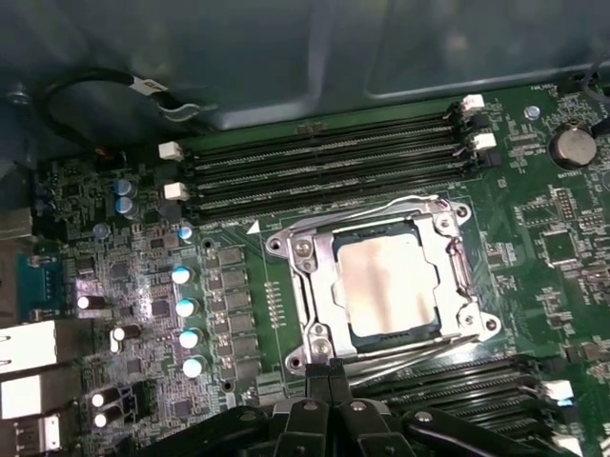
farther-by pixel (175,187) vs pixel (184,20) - 44 mm.
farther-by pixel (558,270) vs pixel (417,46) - 27 mm.
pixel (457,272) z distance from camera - 178 mm.
